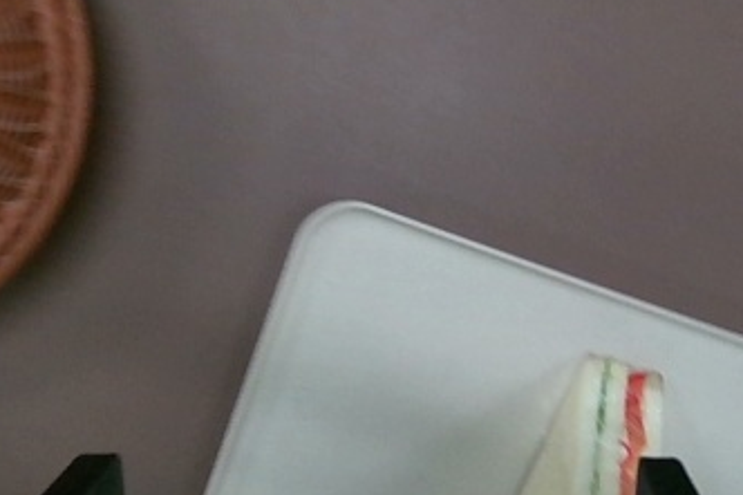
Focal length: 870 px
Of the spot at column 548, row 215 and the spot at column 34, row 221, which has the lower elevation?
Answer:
the spot at column 548, row 215
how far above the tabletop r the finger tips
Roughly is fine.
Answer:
approximately 35 centimeters
